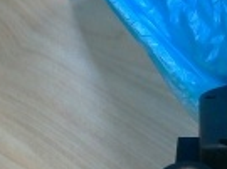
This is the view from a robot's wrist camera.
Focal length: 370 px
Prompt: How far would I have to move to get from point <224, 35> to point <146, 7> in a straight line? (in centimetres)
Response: Close to 3.2 cm.

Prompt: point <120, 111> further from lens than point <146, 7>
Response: Yes.

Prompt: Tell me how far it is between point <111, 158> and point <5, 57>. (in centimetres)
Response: Somewhere around 10.3 cm.

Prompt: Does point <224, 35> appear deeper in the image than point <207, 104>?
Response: Yes.

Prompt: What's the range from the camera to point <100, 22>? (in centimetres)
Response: Somewhere near 26.5 cm.

